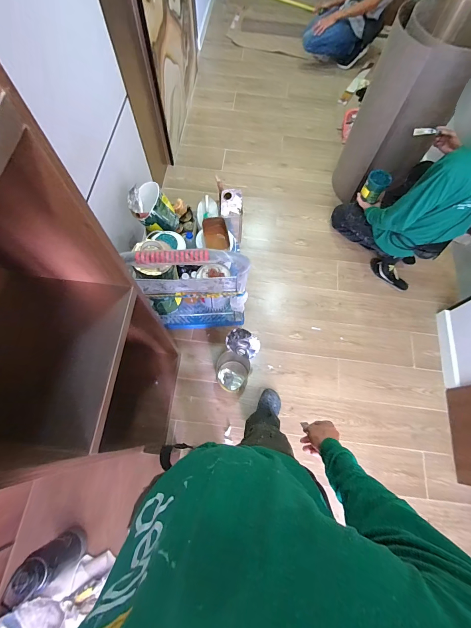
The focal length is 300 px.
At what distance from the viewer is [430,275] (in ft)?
5.363

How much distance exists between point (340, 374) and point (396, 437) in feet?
1.184

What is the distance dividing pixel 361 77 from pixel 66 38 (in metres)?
2.001

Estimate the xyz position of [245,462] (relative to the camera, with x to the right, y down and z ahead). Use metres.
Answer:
(0.014, 0.214, 0.427)

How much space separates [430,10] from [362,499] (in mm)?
1714

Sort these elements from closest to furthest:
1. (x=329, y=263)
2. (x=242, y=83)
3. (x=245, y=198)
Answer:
(x=329, y=263)
(x=245, y=198)
(x=242, y=83)

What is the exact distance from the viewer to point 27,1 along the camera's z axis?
0.770 meters

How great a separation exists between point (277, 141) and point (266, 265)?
913 millimetres

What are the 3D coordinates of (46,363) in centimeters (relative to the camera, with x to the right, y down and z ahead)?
(-51.7, 13.5, 81.4)

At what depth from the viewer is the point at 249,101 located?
2039 millimetres

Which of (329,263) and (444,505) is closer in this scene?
(444,505)

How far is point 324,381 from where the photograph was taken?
4.795 ft

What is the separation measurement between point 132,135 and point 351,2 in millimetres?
1794

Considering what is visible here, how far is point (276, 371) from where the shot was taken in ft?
4.825

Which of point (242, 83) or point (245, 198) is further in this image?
point (242, 83)

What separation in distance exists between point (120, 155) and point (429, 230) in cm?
134.3

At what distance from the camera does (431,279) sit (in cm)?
163.1

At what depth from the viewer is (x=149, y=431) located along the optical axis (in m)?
1.246

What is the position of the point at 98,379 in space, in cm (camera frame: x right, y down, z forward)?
(-30.1, 14.4, 65.3)

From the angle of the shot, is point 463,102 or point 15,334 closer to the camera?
point 15,334

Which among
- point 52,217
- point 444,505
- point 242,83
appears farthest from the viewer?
point 242,83

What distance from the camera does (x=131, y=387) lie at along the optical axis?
1226mm

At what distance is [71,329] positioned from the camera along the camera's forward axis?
0.859 meters
